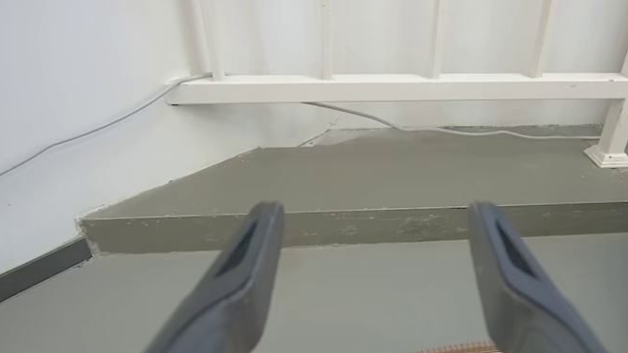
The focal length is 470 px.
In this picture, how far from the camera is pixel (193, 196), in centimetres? 85.1
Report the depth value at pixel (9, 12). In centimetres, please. 62.6
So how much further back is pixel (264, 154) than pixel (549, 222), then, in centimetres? 18.6
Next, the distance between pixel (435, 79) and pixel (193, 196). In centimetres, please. 48.1
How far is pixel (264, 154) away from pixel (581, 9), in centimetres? 76.7
